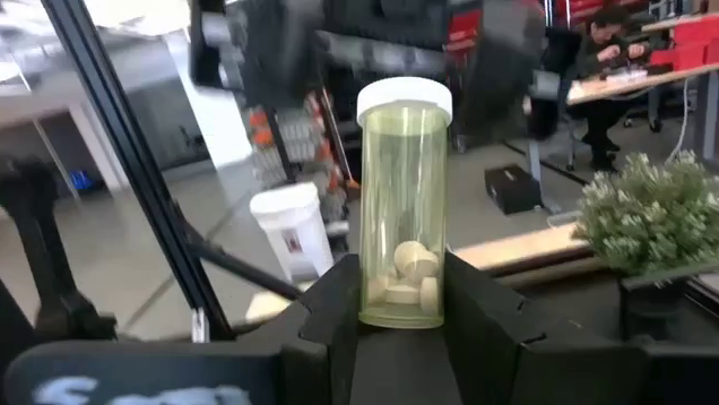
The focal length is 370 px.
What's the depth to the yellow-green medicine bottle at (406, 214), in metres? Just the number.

0.10

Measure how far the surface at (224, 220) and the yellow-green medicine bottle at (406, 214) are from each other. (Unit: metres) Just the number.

4.07

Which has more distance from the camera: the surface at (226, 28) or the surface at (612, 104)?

surface at (612, 104)

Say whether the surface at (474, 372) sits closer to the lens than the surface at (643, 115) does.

yes

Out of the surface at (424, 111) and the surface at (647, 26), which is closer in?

surface at (424, 111)

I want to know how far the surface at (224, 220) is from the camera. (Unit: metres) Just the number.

3.90

